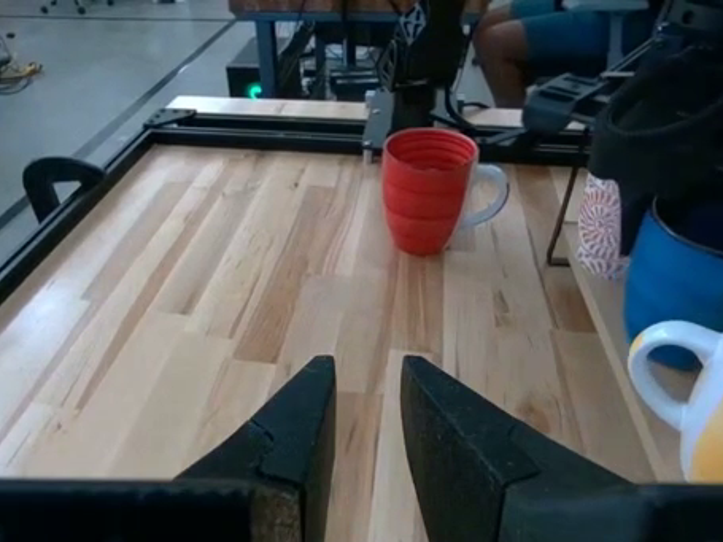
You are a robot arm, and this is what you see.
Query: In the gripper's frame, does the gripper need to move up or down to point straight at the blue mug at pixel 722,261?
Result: Down
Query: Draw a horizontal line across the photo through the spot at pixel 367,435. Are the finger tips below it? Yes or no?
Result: No
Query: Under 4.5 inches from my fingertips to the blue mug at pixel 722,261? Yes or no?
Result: No
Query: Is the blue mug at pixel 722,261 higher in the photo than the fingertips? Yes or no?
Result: Yes
